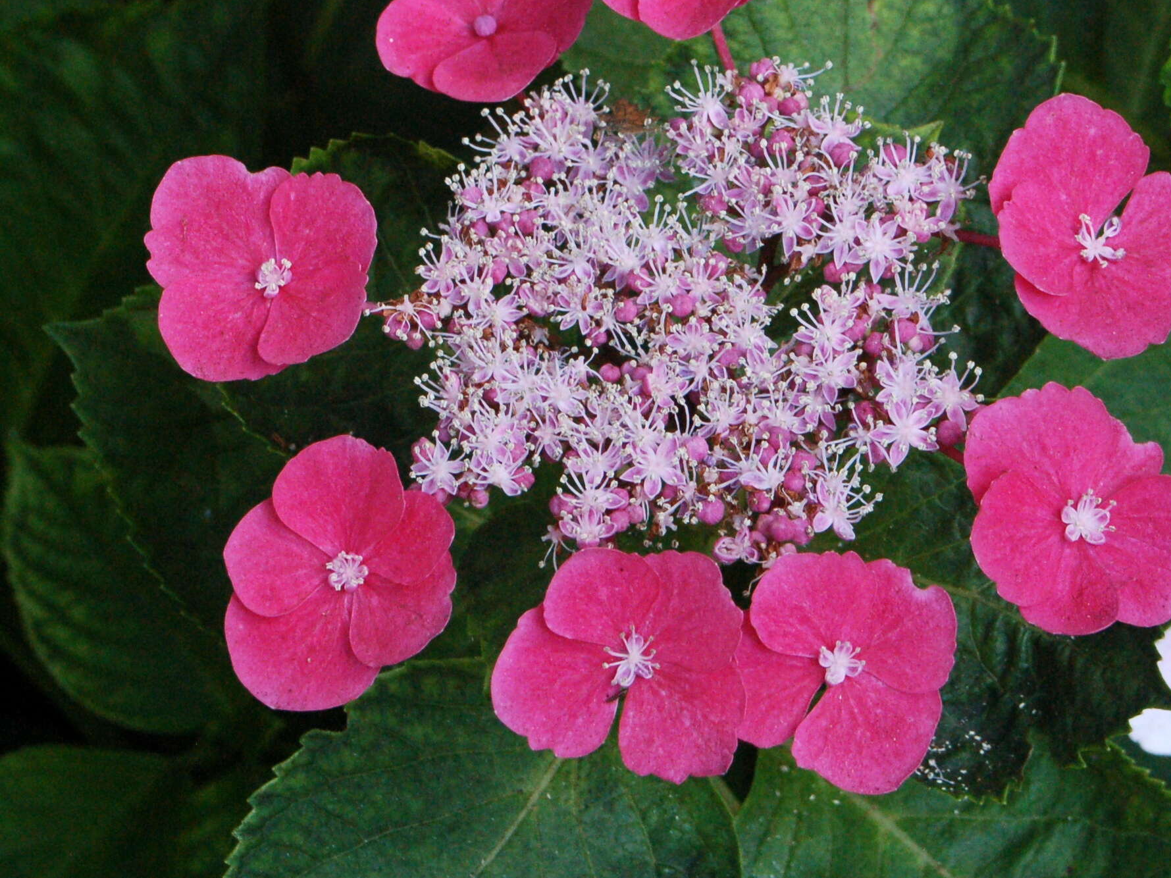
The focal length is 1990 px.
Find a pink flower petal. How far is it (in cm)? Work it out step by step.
Pixel: (318, 265)
Opposite edges: (303, 361), (333, 174)
Size in the image = sqrt((333 - 303)^2 + (361 - 174)^2) = 189 px
True size ≈ 2.8 cm
Depth = focal length * true size / size in the image = 1990 * 2.8 / 189 = 29.5 cm
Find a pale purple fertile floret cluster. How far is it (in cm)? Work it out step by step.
Pixel: (688, 316)
Opposite edges: (397, 337), (926, 285)
Size in the image = sqrt((926 - 397)^2 + (337 - 285)^2) = 532 px
True size ≈ 8.1 cm
Depth = focal length * true size / size in the image = 1990 * 8.1 / 532 = 30.3 cm
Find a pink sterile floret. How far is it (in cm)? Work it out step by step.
Pixel: (336, 576)
Opposite edges: (275, 706), (391, 457)
Size in the image = sqrt((391 - 275)^2 + (706 - 457)^2) = 275 px
True size ≈ 4.0 cm
Depth = focal length * true size / size in the image = 1990 * 4.0 / 275 = 28.9 cm
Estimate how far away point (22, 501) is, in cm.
43.2
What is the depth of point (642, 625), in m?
0.28
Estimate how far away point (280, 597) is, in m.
0.29
